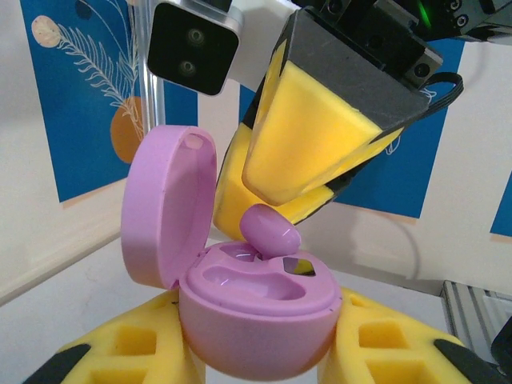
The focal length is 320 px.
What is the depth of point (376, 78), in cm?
10.5
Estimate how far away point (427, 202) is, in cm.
62.4
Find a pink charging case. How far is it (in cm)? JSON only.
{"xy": [260, 302], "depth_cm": 7.2}
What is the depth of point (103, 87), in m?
0.667
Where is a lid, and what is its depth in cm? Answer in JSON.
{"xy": [154, 219], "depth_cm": 7.6}
